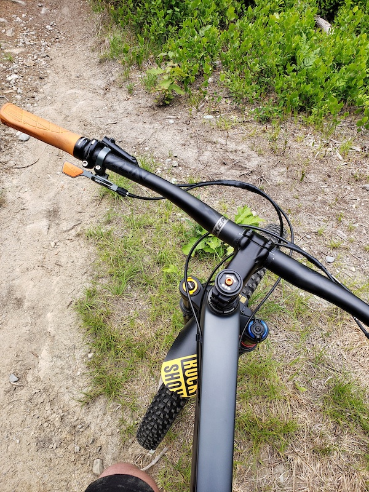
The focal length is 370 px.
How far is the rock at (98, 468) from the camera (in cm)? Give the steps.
Endpoints: (98, 458), (97, 476)
Real size ~ 5.7 cm
Size in the image = sqrt((98 - 97)**2 + (476 - 458)**2) = 18 px
Distance = focal length * real size / size in the image = 370 * 5.7 / 18 = 117.2 cm
